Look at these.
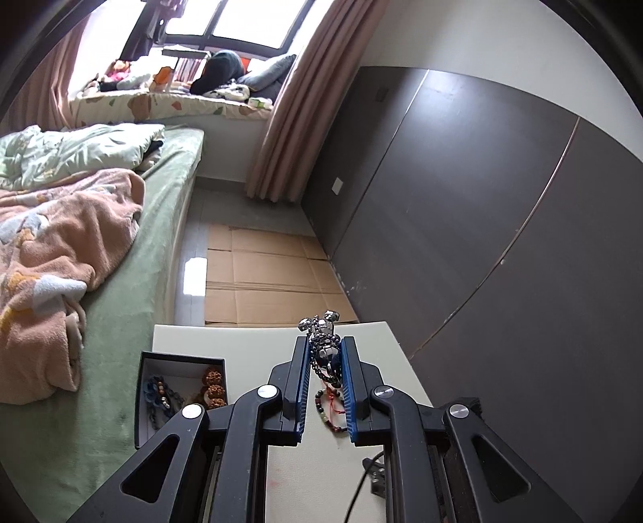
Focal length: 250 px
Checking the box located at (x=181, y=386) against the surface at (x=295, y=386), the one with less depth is the surface at (x=295, y=386).
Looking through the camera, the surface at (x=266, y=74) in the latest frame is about 129.4 cm away.
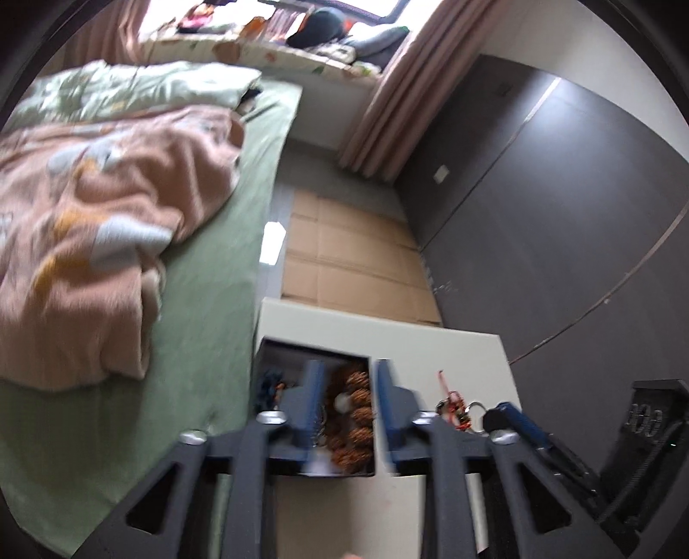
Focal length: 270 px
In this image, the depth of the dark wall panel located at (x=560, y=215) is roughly 62.8 cm.
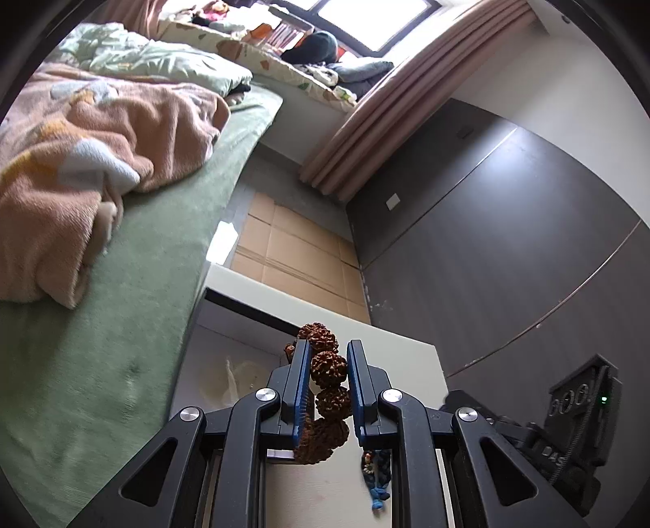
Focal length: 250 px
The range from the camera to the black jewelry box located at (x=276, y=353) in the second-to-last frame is 23.2 cm.
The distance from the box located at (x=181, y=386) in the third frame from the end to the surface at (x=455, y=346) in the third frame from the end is 76.4 cm.
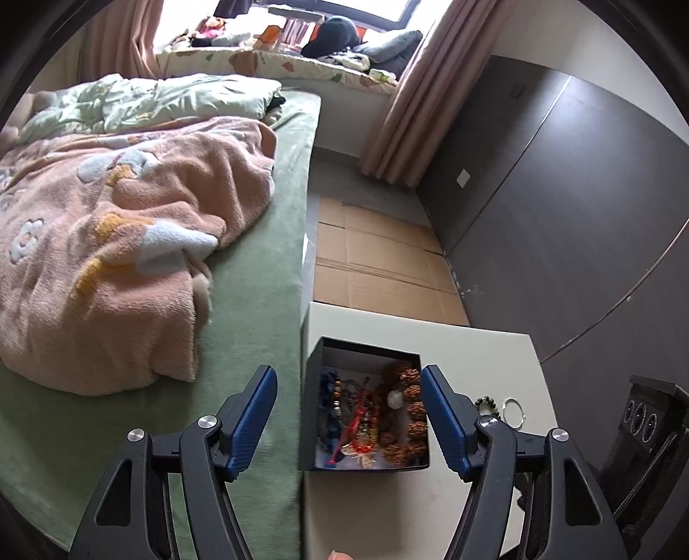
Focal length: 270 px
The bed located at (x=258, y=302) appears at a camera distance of 30.1 cm.
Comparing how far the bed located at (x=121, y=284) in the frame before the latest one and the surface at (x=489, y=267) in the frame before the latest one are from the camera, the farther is the surface at (x=489, y=267) in the frame before the latest one.
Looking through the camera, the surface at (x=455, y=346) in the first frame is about 70.7 cm away.
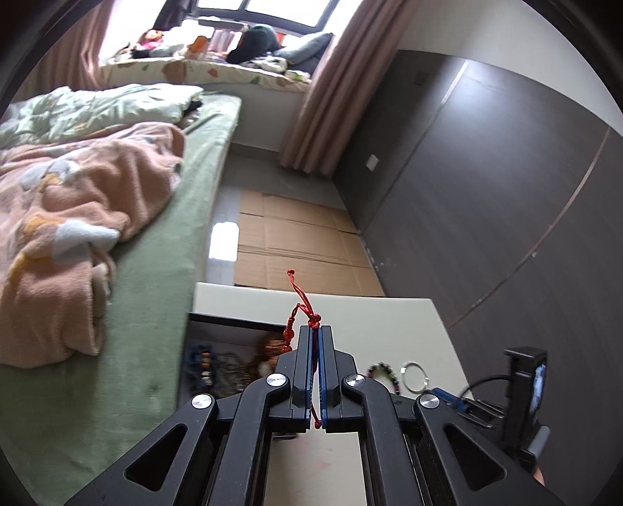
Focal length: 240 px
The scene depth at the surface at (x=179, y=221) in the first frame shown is 76.4 cm.
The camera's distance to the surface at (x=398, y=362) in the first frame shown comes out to 44.1 cm.
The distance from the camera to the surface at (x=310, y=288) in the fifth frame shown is 98.5 cm.
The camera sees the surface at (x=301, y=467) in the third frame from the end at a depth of 18.7 cm.
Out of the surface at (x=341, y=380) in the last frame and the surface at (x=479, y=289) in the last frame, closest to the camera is the surface at (x=341, y=380) in the last frame.
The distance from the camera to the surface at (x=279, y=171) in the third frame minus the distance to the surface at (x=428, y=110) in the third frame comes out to 34.7 cm.
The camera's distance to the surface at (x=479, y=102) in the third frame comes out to 98.8 cm.
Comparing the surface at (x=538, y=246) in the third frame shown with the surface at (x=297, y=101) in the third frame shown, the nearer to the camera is the surface at (x=538, y=246) in the third frame shown.
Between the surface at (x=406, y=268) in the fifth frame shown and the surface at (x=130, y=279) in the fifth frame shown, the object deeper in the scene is the surface at (x=406, y=268) in the fifth frame shown.
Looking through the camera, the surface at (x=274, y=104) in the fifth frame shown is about 130.2 cm away.
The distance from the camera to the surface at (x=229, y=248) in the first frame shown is 120.7 cm.
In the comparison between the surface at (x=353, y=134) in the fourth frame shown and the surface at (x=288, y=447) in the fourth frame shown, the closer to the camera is the surface at (x=288, y=447) in the fourth frame shown.
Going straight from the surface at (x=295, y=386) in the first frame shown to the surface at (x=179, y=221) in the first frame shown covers 88.4 cm.
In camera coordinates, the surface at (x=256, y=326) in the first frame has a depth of 92.6 cm.
